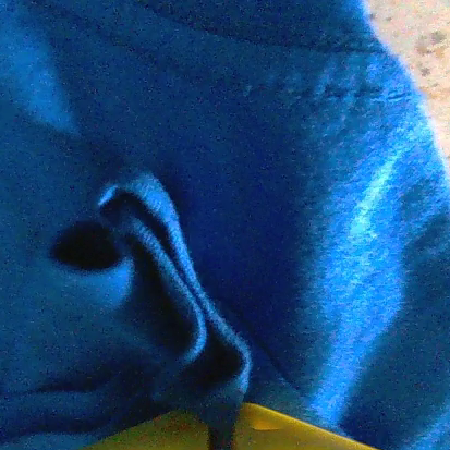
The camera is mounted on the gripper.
> whats the distance gripper tips -> the t-shirt at (x=181, y=317)
roughly 2.7 cm
